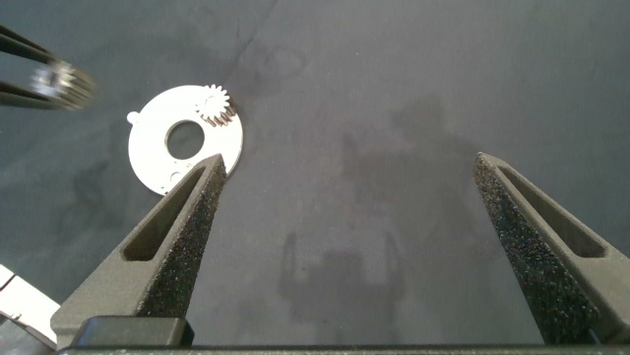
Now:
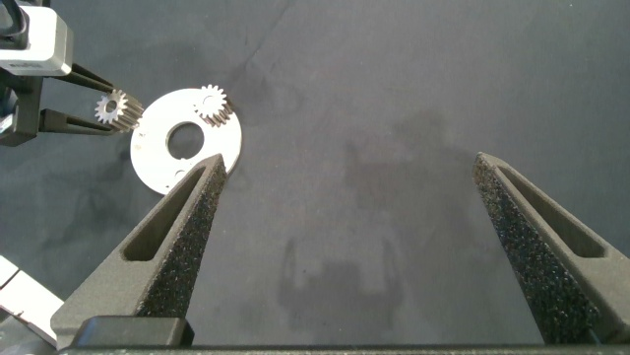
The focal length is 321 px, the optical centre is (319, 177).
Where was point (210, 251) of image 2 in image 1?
[207, 251]
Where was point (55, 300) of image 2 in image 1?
[51, 303]
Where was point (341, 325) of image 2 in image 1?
[341, 323]
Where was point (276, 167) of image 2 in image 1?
[272, 163]
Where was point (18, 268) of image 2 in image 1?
[13, 273]
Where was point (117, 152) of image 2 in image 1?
[114, 151]
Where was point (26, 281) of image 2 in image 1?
[21, 285]
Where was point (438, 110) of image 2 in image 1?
[437, 101]
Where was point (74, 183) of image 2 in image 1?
[66, 184]
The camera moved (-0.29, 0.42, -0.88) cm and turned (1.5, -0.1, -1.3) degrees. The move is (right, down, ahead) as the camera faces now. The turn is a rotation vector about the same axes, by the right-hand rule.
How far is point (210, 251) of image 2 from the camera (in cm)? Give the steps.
In image 1: (207, 251)
Lens distortion: small
Corrected for the turn = (207, 251) rotated by (-1.5, 0.1, 1.3) degrees = (205, 257)
Disparity in y = 257 - 251 = 6 px, too small to triangulate
Depth by eye ≈ 36.4 cm
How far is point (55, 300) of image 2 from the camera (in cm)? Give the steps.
In image 1: (51, 303)
Lens distortion: small
Corrected for the turn = (51, 303) rotated by (-1.5, 0.1, 1.3) degrees = (46, 306)
Disparity in x = 46 - 55 = -9 px, too small to triangulate
Depth by eye ≈ 39.8 cm
